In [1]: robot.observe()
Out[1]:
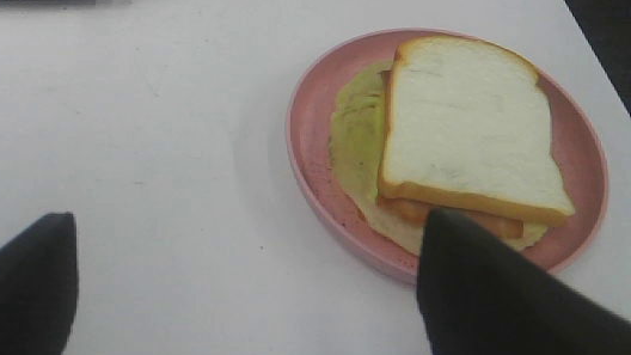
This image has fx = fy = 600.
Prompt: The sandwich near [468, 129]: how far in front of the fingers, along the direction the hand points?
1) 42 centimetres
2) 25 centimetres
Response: 2

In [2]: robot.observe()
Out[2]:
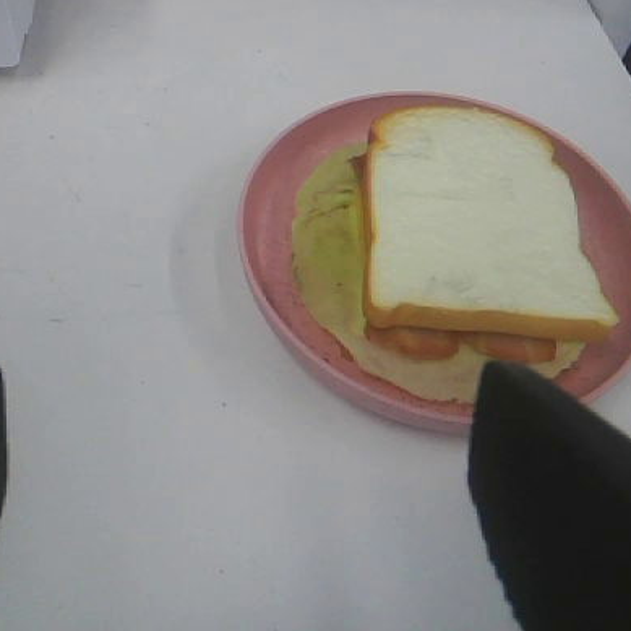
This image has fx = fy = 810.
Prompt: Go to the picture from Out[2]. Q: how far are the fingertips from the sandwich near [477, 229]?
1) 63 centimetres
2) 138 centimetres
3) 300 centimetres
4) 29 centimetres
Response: 4

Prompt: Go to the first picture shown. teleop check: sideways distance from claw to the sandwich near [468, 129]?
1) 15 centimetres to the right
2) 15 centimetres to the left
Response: 1

